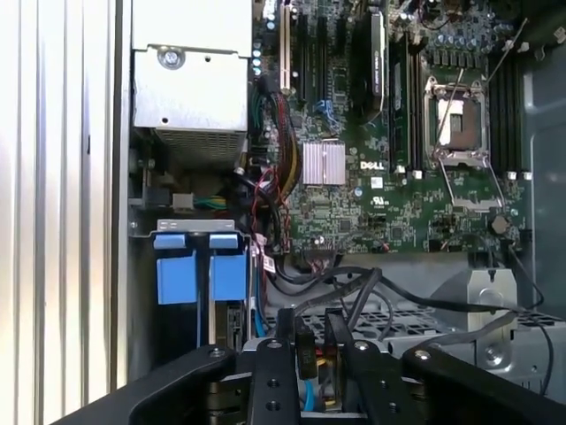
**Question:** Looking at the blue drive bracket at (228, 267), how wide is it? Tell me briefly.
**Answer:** 0.021 m, roughly.

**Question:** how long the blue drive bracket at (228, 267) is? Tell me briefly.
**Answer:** I'd guess 0.039 m.

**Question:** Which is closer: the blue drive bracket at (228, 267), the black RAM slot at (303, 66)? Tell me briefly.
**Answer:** Pretty sure it's the blue drive bracket.

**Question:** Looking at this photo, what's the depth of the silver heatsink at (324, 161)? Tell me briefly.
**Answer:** I'd estimate 0.352 m.

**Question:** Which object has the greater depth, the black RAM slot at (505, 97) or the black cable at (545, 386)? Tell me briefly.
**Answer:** It would be the black RAM slot.

